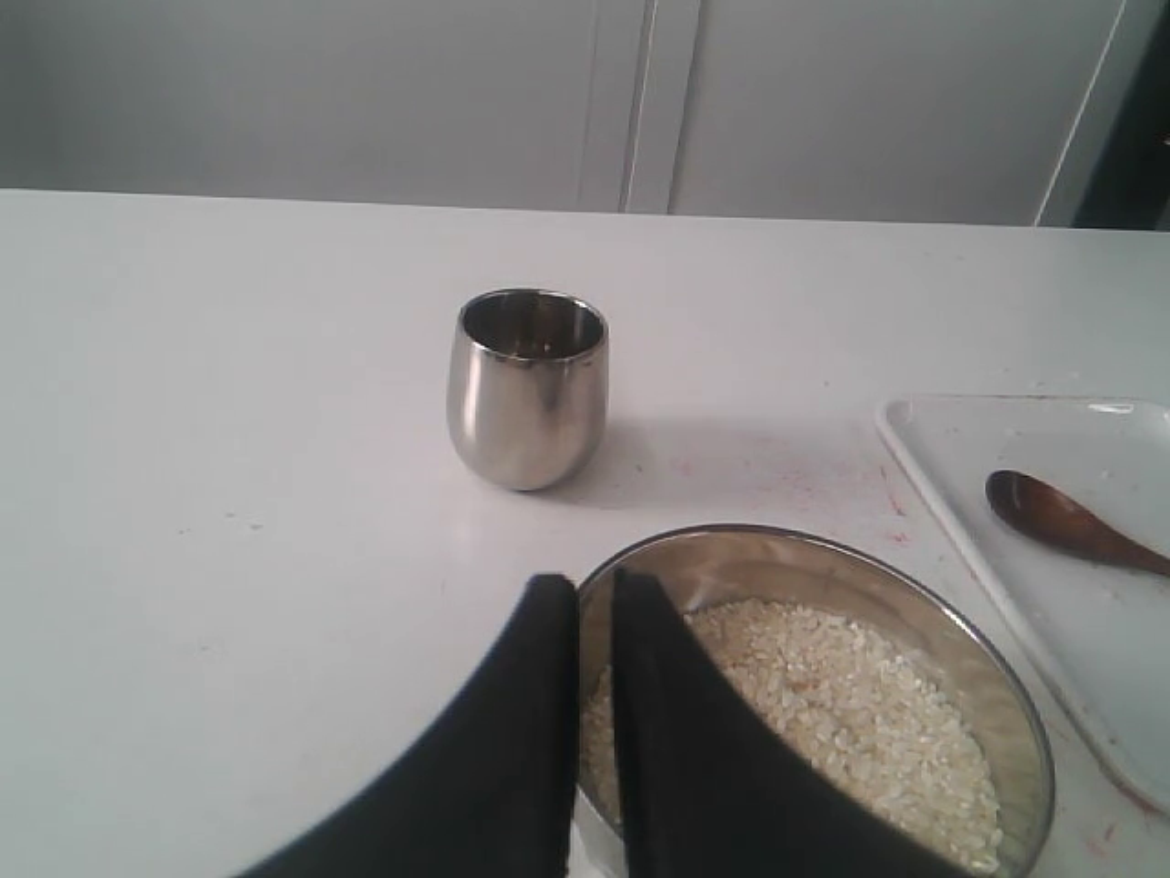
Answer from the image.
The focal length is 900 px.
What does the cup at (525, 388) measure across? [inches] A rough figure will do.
3 in

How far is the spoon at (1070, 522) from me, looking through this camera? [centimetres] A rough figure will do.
47 cm

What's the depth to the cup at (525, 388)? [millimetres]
423 mm

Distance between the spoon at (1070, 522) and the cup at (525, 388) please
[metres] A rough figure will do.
0.29 m

